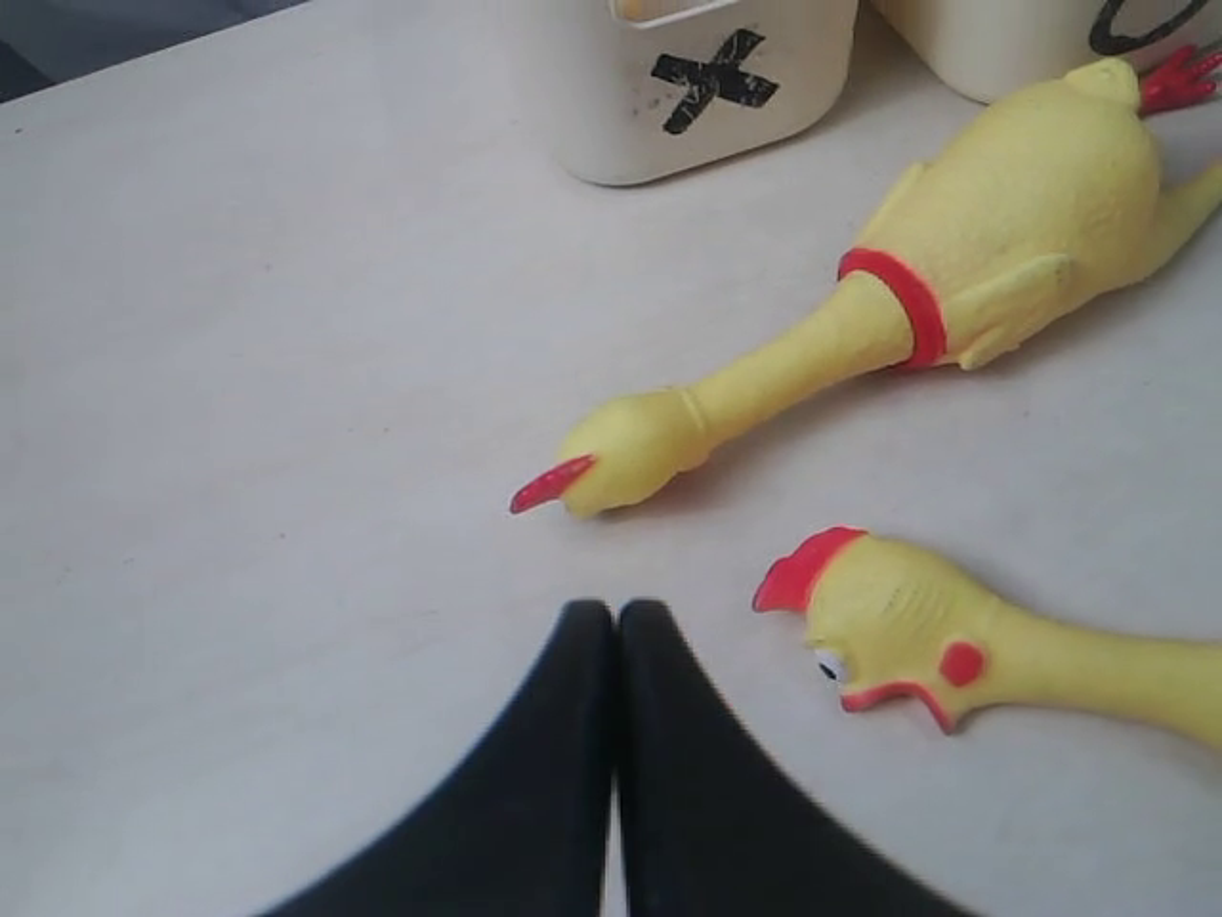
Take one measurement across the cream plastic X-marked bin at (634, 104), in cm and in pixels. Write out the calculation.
True span ≈ 15.2 cm
Edge pixels: (520, 92), (839, 92)
Span in pixels = 839 − 520 = 319 px
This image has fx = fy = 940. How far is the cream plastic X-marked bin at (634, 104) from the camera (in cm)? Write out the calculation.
Distance from the camera = focal length × true span / span in pixels = 940 × 15.2 / 319 = 44.8 cm
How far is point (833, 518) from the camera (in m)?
0.36
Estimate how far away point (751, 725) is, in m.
0.32
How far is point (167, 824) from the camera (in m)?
0.34
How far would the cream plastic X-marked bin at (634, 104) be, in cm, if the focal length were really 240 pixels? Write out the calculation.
Distance from the camera = focal length × true span / span in pixels = 240 × 15.2 / 319 = 11.4 cm
